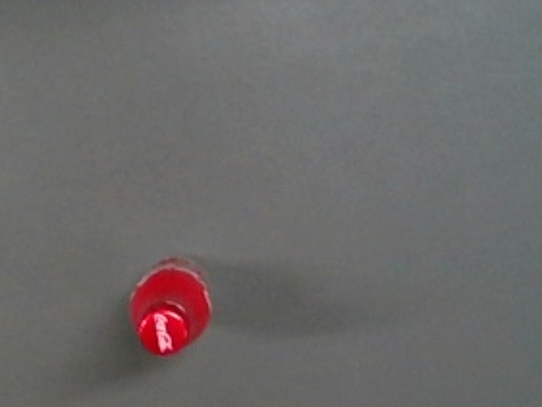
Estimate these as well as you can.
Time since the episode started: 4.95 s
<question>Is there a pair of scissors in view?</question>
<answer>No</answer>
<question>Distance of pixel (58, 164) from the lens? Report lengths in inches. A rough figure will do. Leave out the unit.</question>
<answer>23</answer>
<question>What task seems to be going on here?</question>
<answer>The camera seems to be looking down at an item standing on a grey surface, perhaps before picking it up.</answer>
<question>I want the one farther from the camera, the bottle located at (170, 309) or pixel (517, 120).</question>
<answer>pixel (517, 120)</answer>
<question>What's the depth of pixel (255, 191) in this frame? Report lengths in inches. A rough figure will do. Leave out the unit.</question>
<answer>23</answer>
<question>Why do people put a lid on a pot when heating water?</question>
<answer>A lid keeps the heat in, so the water boils sooner.</answer>
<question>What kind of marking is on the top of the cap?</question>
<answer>White cursive lettering</answer>
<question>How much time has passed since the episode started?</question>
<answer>4.95 s</answer>
